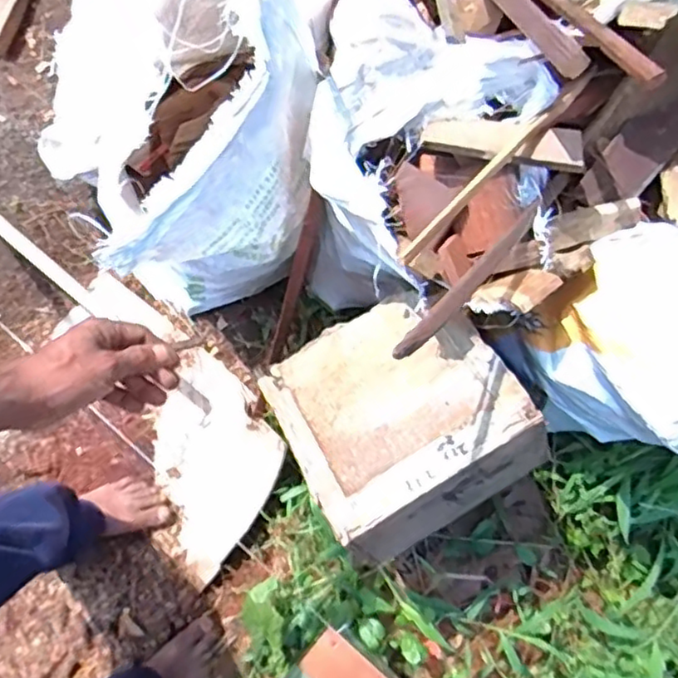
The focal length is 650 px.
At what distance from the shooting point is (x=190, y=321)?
3.761 feet

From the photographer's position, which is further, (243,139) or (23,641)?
(23,641)

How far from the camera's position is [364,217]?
0.71m

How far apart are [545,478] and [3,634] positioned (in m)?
0.91

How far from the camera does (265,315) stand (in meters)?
1.15

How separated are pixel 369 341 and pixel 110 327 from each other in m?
0.36

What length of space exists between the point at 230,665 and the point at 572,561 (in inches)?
22.71

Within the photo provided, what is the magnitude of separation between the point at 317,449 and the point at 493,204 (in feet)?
1.15

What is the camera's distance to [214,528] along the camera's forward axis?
1066 millimetres

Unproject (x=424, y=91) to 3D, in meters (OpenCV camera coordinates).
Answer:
(0.101, -0.291, 0.764)

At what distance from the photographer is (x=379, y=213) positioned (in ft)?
2.33

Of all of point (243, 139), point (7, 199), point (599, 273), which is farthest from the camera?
point (7, 199)

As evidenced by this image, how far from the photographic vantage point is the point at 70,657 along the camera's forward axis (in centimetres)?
103.4

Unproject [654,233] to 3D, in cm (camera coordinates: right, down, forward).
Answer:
(38.5, -12.9, 79.4)

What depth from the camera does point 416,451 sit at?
0.73 m

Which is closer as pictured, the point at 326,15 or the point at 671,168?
the point at 671,168

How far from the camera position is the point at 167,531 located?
1071mm

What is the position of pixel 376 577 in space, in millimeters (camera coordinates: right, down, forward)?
(60, 377, 1026)

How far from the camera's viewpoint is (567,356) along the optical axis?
77.8 cm

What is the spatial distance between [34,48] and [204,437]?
82.1cm

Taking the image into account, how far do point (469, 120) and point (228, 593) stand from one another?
81.9cm

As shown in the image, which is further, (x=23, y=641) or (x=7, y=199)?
(x=7, y=199)

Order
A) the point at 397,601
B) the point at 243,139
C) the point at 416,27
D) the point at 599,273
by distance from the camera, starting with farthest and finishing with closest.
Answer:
the point at 397,601, the point at 416,27, the point at 599,273, the point at 243,139
